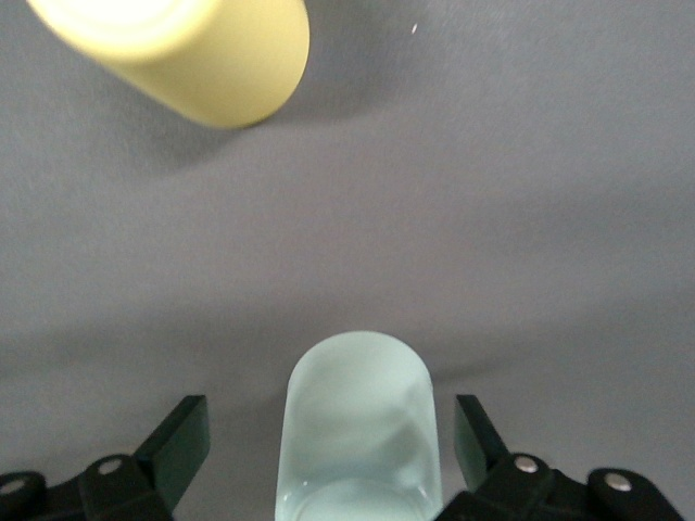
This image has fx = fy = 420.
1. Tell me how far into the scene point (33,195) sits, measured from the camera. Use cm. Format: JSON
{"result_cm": 19.7}
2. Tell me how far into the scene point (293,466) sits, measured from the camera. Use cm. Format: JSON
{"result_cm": 15.1}
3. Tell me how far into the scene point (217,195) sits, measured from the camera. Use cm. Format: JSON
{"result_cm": 19.8}
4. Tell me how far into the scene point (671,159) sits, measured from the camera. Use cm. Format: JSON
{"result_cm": 19.3}
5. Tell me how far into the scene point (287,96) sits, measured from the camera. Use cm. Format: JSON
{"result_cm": 18.1}
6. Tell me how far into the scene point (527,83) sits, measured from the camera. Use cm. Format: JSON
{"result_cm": 18.6}
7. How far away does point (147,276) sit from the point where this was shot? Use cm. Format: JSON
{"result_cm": 20.6}
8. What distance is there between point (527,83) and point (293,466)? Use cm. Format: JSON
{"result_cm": 18.7}
